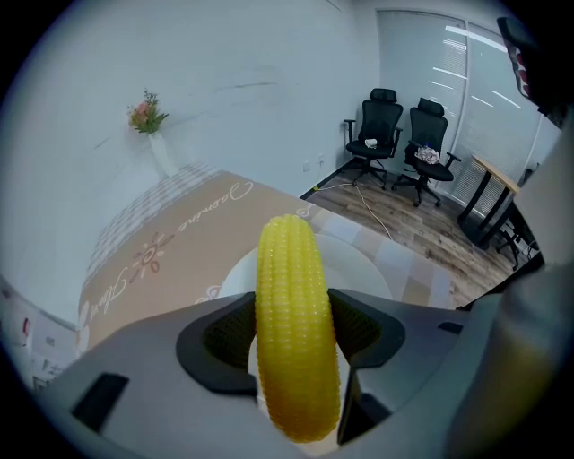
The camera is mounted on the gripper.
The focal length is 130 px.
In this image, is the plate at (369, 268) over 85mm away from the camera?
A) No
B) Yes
B
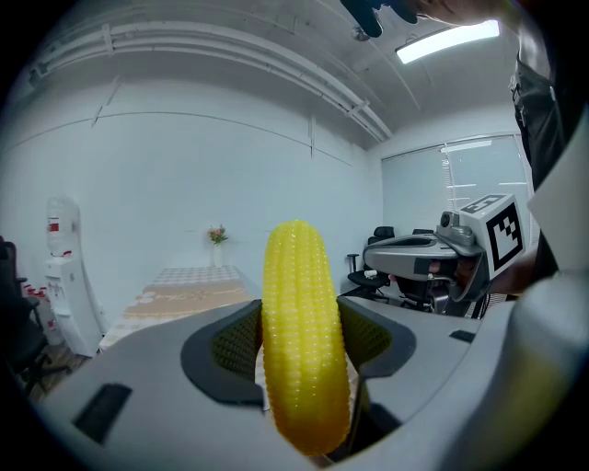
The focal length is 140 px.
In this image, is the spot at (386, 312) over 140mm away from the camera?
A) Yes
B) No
B
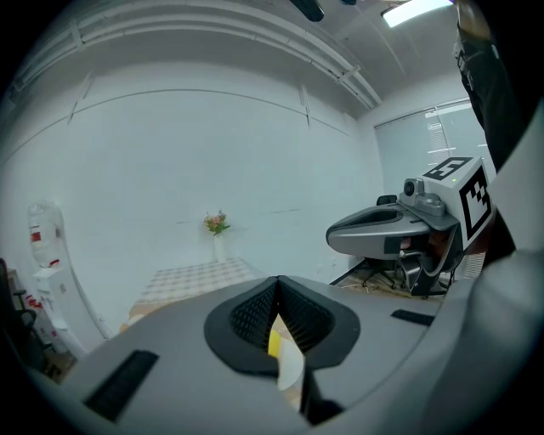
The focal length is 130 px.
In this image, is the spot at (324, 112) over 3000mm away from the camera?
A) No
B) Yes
A
